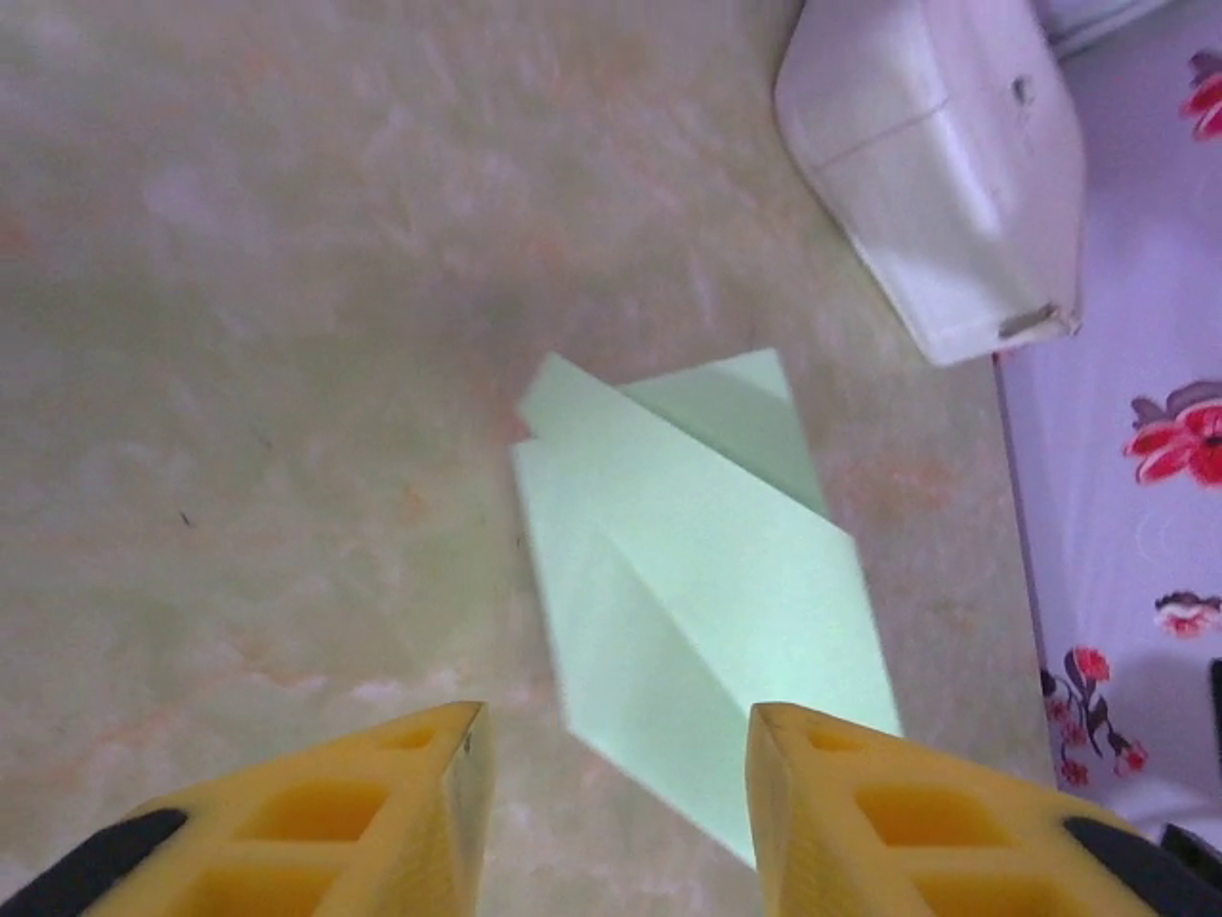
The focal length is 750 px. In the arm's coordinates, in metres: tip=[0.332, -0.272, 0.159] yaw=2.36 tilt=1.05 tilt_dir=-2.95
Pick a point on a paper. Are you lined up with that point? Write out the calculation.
Paper: at (701, 587)
Where the gripper would land if lowered vertically: (230, 680)
Offset right in the picture ≈ 0.094 m
Offset up in the picture ≈ 0.027 m
Picture right, in the arm's axes = (cos(yaw), sin(yaw)) = (cos(2.36), sin(2.36)) = (-0.710, 0.704)
Picture up, in the arm's axes = (-sin(yaw), cos(yaw)) = (-0.704, -0.710)
Move = offset right × picture right + offset up × picture up = 0.094 × (-0.710, 0.704) + 0.027 × (-0.704, -0.710) = (-0.086, 0.047) m
Target = tip + move = (0.332, -0.272) + (-0.086, 0.047) = (0.246, -0.225) m
Distance to move = √((-0.086)² + 0.047²) = 0.098 m
Lined up (within 0.02 m)? 0.098 ≥ 0.02, so no
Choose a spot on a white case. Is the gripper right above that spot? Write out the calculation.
White case: at (927, 115)
Where the gripper would land if lowered vertically: (230, 680)
Offset right in the picture ≈ 0.286 m
Offset up in the picture ≈ 0.302 m
Picture right, in the arm's axes = (cos(yaw), sin(yaw)) = (cos(2.36), sin(2.36)) = (-0.710, 0.704)
Picture up, in the arm's axes = (-sin(yaw), cos(yaw)) = (-0.704, -0.710)
Move = offset right × picture right + offset up × picture up = 0.286 × (-0.710, 0.704) + 0.302 × (-0.704, -0.710) = (-0.416, -0.013) m
Target = tip + move = (0.332, -0.272) + (-0.416, -0.013) = (-0.084, -0.285) m
Distance to move = √((-0.416)² + (-0.013)²) = 0.416 m
Lined up (within 0.02 m)? 0.416 ≥ 0.02, so no
